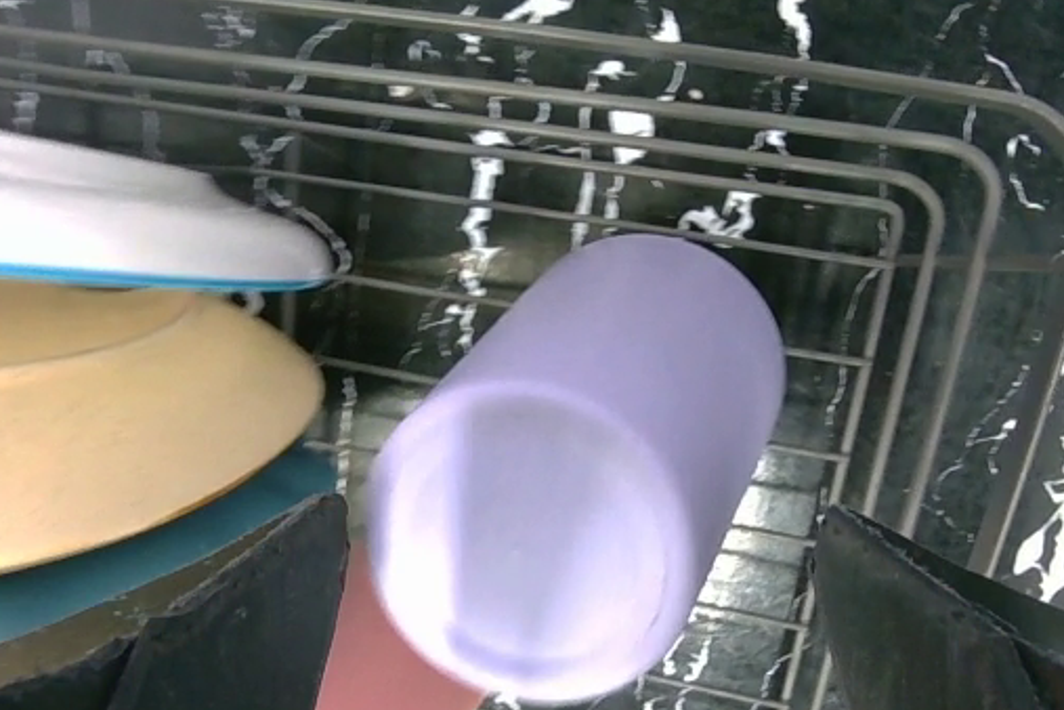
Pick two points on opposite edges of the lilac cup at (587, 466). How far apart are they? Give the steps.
Real size ≈ 5.8 cm
Opposite edges: (428, 395), (725, 528)
Size in pixels = sqrt((725 - 428)^2 + (528 - 395)^2) = 325 px
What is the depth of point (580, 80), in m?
0.263
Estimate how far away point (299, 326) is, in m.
0.304
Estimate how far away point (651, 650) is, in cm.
13.7
